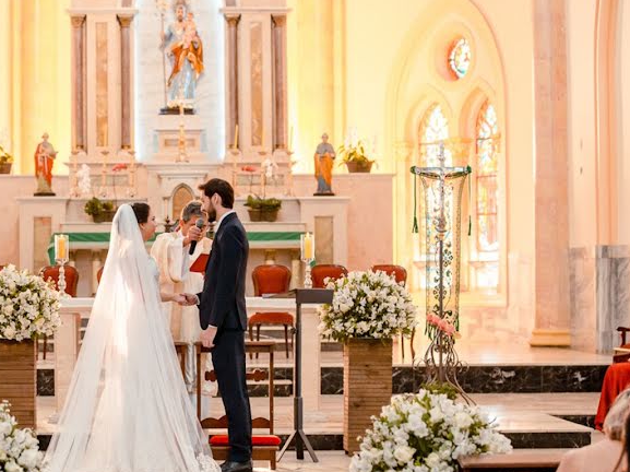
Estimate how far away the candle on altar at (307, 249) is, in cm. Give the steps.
Endpoints: (307, 231), (307, 263)
Real size ≈ 33.2 cm
Size in pixels = 263 − 231 = 32 px
Focal length ≈ 1260 px
Distance = focal length × real size ÷ size in pixels = 1260 × 33.2 ÷ 32 = 1307.2 cm
